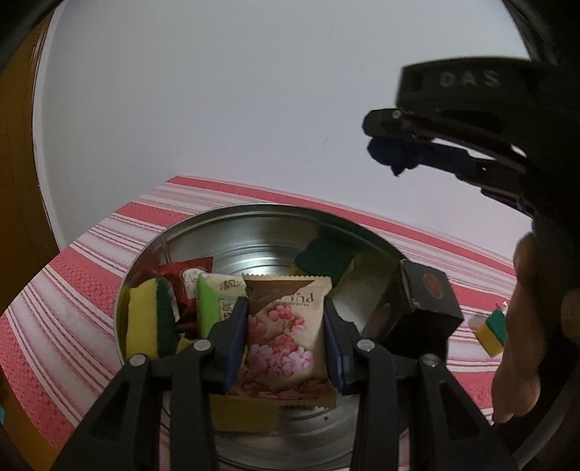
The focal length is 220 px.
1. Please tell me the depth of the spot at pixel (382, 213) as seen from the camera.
Around 51.4 centimeters.
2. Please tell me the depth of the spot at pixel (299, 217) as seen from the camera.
Around 27.2 centimeters.
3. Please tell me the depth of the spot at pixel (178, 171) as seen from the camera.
Around 60.0 centimeters.
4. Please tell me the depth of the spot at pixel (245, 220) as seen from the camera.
Around 26.5 centimeters.
